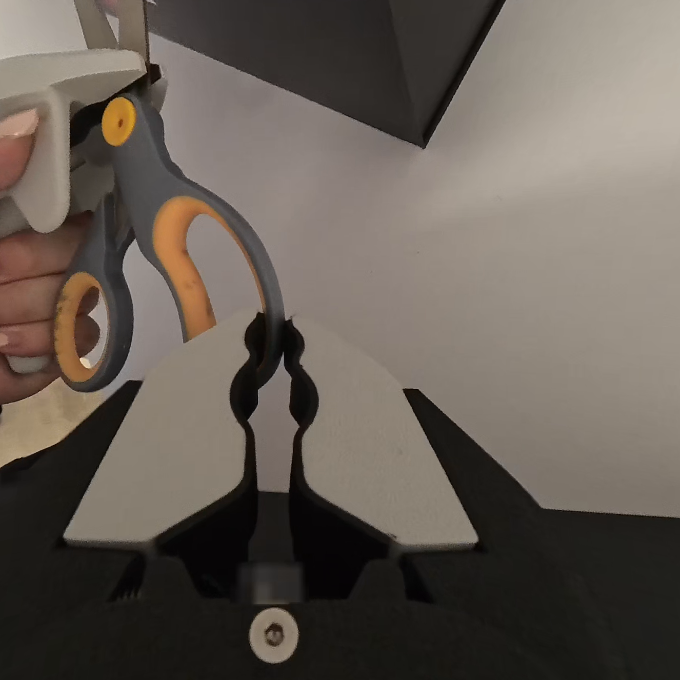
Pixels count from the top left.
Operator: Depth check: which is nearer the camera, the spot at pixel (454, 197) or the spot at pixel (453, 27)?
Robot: spot at pixel (453, 27)
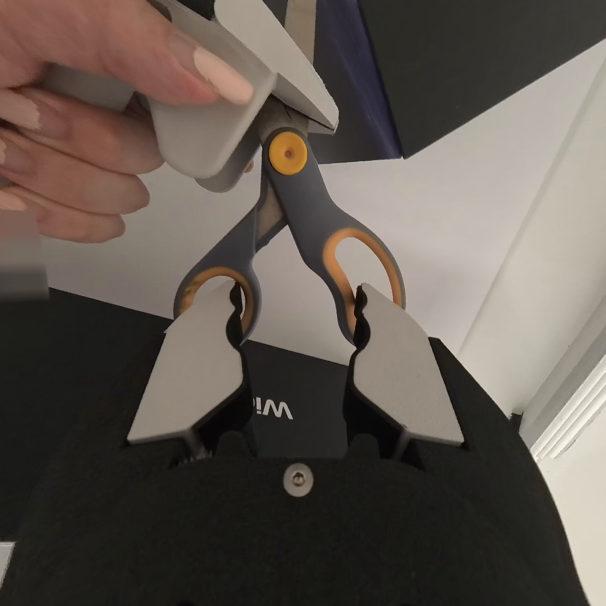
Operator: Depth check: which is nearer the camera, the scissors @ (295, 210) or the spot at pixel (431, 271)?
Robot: scissors @ (295, 210)
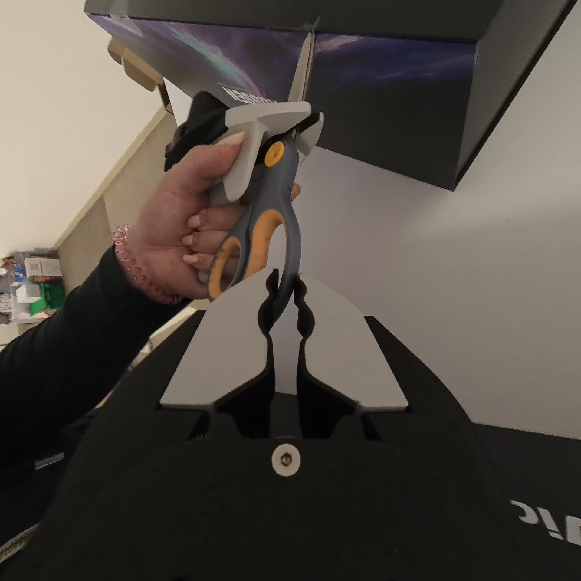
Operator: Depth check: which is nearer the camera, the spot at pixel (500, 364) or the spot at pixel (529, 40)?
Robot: spot at pixel (529, 40)
